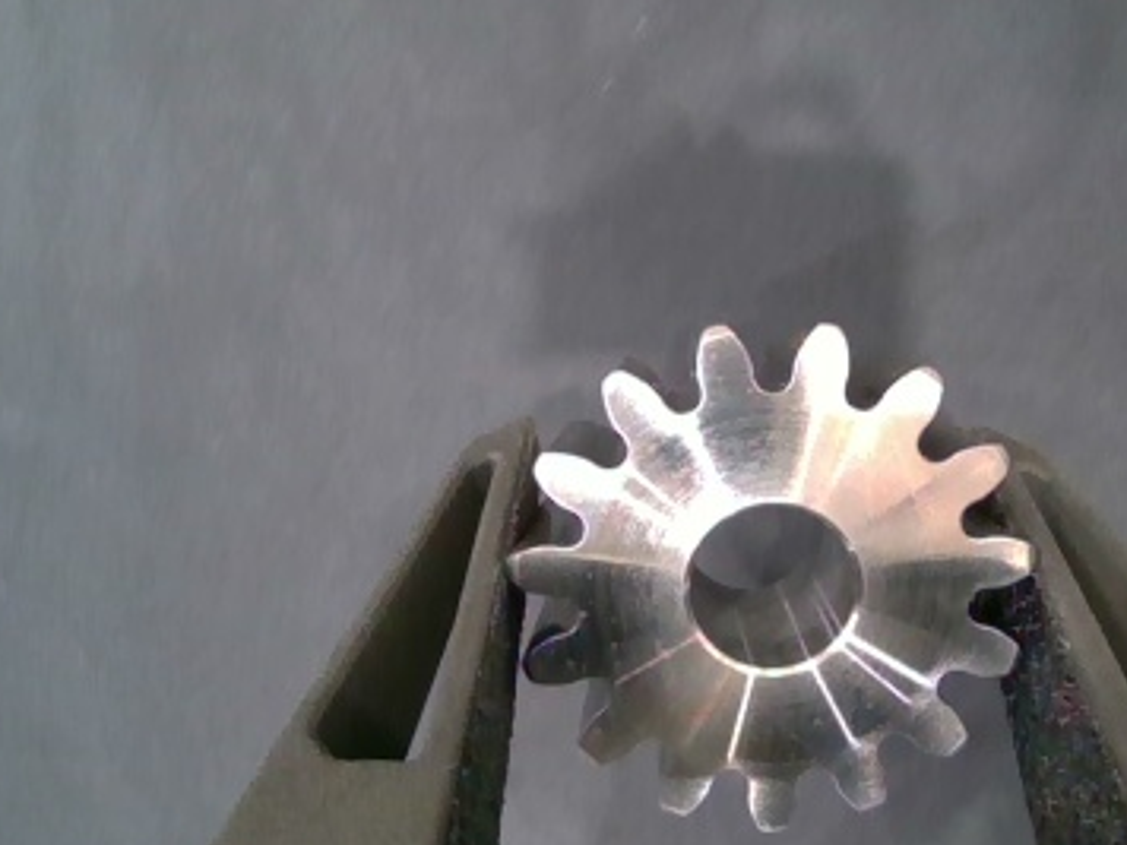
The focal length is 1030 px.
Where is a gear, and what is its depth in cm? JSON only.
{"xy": [685, 580], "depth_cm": 9.8}
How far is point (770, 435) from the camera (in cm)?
9.6
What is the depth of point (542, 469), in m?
0.098
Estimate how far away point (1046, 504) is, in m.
0.103
